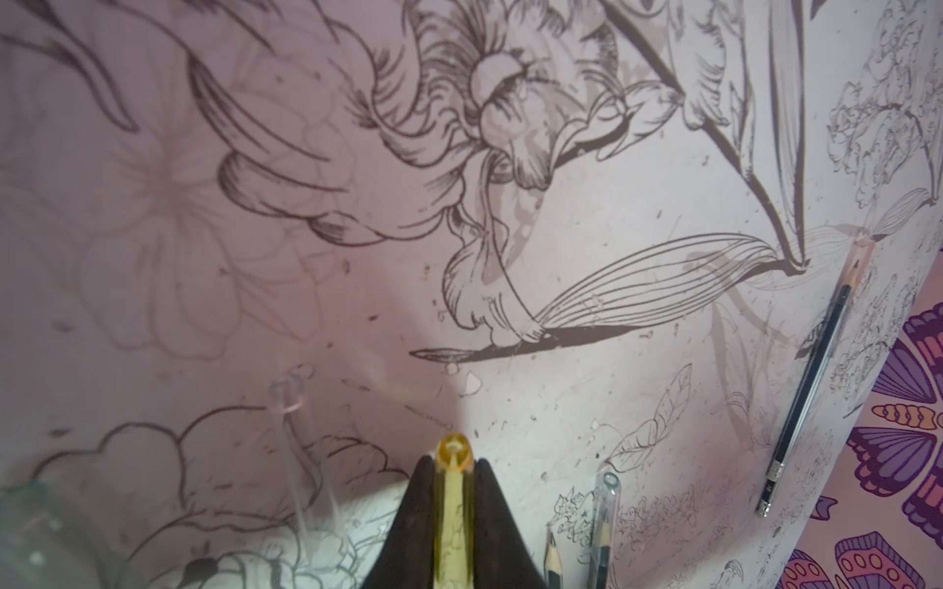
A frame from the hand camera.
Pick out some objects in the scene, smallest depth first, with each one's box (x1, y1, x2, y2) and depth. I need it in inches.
- clear plastic tube: [269, 374, 349, 570]; 3.5 in
- pencil: [545, 530, 562, 589]; 5.8 in
- clear plastic tube: [587, 471, 621, 589]; 6.2 in
- pencil: [595, 522, 611, 589]; 6.6 in

